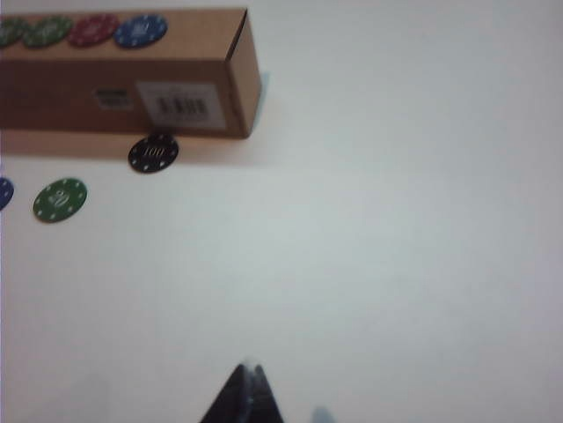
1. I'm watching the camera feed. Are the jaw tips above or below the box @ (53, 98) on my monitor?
below
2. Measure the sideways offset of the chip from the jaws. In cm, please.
9.9 centimetres to the left
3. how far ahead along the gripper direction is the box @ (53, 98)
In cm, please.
approximately 24.5 centimetres
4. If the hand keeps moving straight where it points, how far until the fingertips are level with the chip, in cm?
approximately 22.5 centimetres
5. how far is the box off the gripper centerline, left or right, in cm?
17.7 centimetres to the left
